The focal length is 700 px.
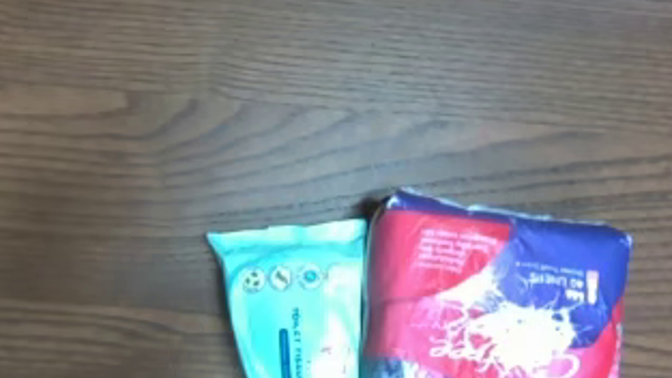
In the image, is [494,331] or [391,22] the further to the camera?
[391,22]

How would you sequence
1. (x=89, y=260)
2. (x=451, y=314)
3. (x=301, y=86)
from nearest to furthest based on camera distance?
(x=451, y=314)
(x=89, y=260)
(x=301, y=86)

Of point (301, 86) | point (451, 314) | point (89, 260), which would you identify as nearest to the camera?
point (451, 314)

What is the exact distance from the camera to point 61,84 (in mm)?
386

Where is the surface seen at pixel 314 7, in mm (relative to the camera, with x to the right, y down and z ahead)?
(-14, -105, 418)

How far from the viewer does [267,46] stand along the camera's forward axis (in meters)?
0.411

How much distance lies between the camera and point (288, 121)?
409 mm

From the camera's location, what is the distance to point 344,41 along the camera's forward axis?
1.376 ft

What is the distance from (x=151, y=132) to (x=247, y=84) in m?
0.062

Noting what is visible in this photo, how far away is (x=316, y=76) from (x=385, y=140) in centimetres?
5.5

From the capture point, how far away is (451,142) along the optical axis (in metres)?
0.426

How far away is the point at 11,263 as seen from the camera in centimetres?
37.2

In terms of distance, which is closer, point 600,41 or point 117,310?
point 117,310

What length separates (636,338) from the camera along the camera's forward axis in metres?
0.437

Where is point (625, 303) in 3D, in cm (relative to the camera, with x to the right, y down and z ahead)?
(17.0, 6.9, 43.7)

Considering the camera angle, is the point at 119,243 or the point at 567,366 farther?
the point at 119,243

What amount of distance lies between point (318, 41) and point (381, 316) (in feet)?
0.540

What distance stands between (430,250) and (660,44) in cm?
21.0

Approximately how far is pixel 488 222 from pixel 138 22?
0.733 feet

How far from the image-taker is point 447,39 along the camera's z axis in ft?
1.414

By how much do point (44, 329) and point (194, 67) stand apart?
0.173m

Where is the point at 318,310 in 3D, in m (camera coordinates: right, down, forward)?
(-0.010, 0.065, 0.370)

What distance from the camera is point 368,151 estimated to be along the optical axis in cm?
41.6
